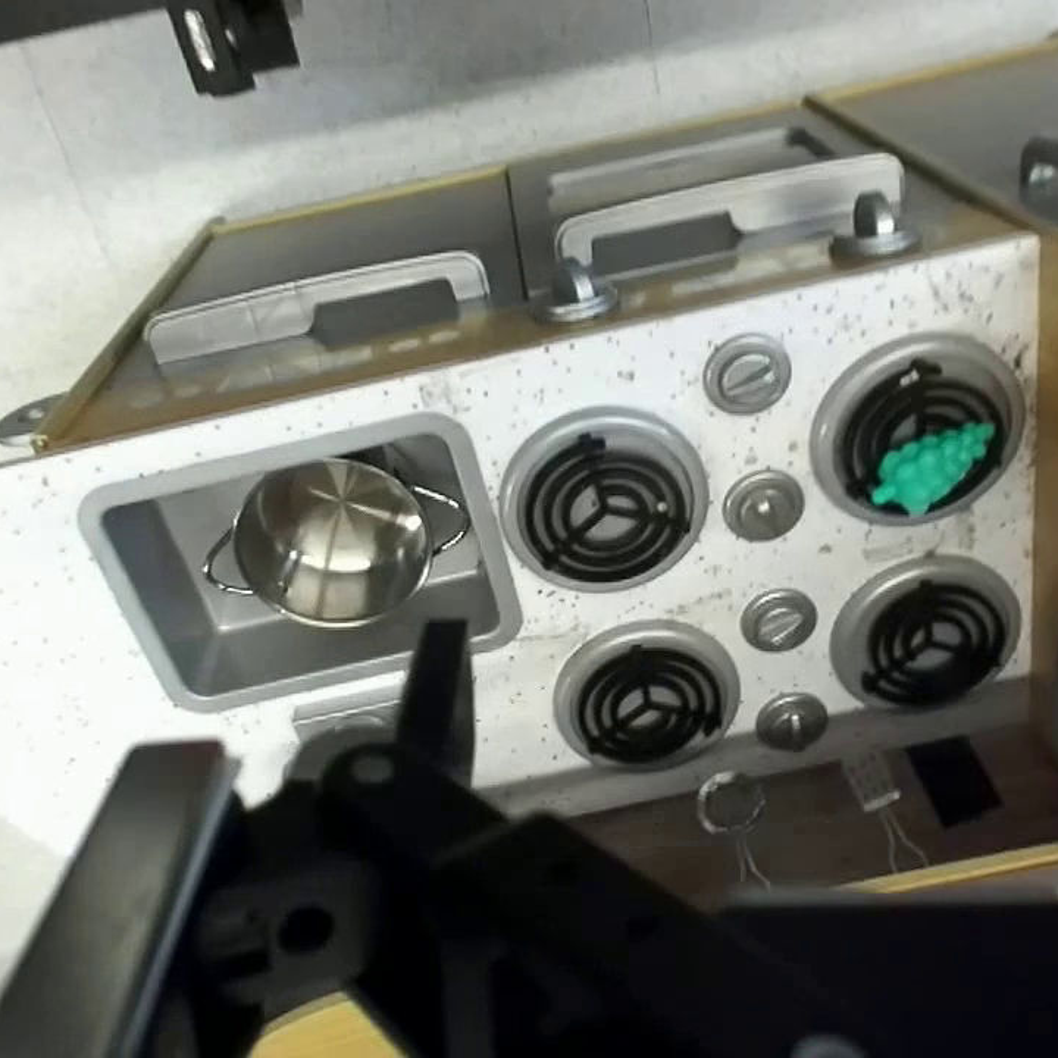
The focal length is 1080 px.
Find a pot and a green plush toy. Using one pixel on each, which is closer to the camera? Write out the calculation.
Pot: at (334, 542), depth ≈ 72.6 cm
Green plush toy: at (930, 469), depth ≈ 65.4 cm
Compare the depths: 65.4 < 72.6
Closer to the camera: green plush toy
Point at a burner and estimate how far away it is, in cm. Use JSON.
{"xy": [905, 400], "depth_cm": 67.2}
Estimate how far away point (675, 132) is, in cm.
106.9
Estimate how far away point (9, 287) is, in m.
1.136
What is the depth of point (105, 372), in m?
0.754
